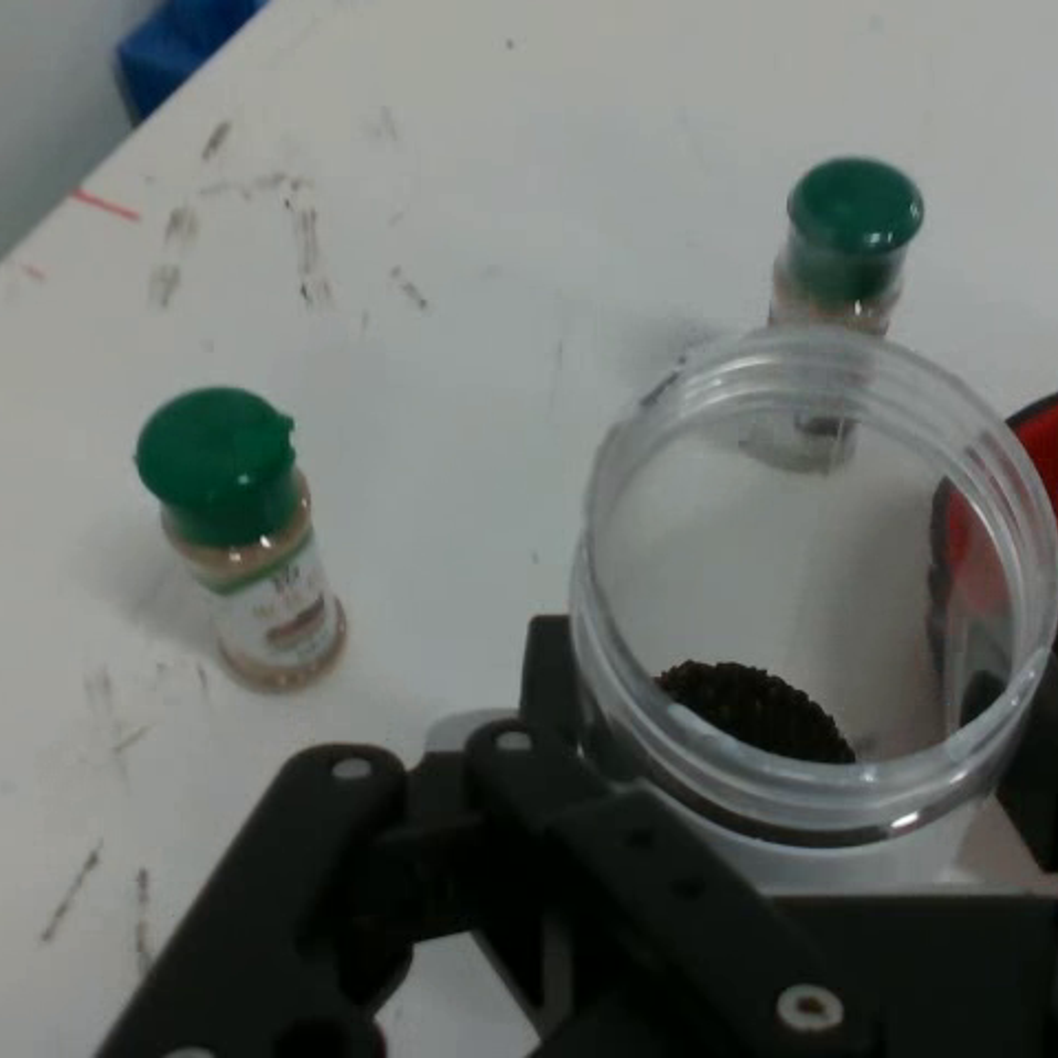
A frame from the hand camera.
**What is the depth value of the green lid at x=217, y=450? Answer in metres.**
It's 0.319 m away.

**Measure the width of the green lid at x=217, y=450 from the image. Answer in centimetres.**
It measures about 3.6 cm.

